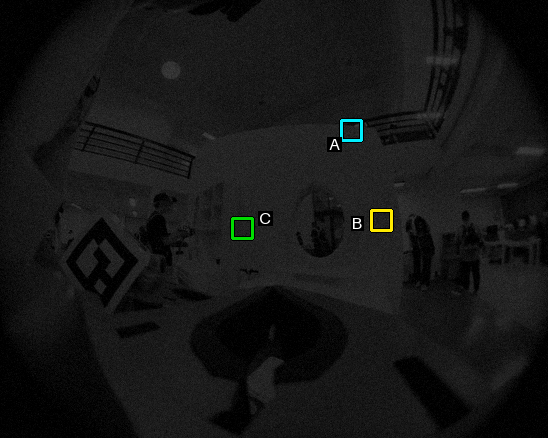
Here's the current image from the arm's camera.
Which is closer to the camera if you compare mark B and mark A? mark B
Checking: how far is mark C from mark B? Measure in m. roughly 1.42 metres
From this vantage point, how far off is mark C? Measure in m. roughly 1.58 metres
